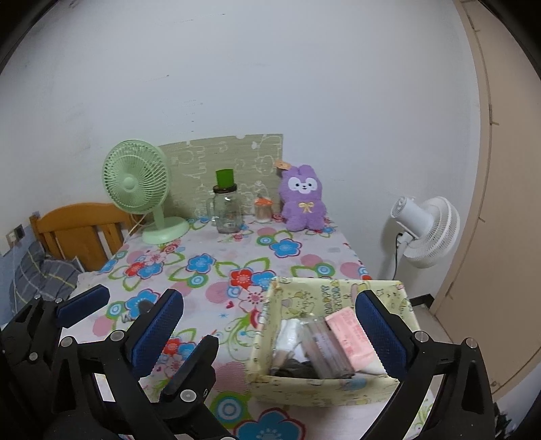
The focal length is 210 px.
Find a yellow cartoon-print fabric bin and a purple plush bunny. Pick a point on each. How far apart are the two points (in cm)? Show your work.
Yellow cartoon-print fabric bin: pixel (290, 297), depth ~ 29.2 cm
Purple plush bunny: pixel (299, 190), depth ~ 61.3 cm
Offset in the image plane ~ 22.9 cm
Depth offset = 61.3 - 29.2 = 32.1 cm
Total distance = sqrt(offset in the image plane**2 + depth offset**2) = sqrt(22.9**2 + 32.1**2) = 39.4 cm
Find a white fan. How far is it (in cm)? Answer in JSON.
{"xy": [431, 223], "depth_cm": 57.9}
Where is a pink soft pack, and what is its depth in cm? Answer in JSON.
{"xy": [344, 324], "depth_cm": 24.3}
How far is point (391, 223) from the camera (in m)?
0.801
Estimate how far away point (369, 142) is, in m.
0.646
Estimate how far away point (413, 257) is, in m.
0.620
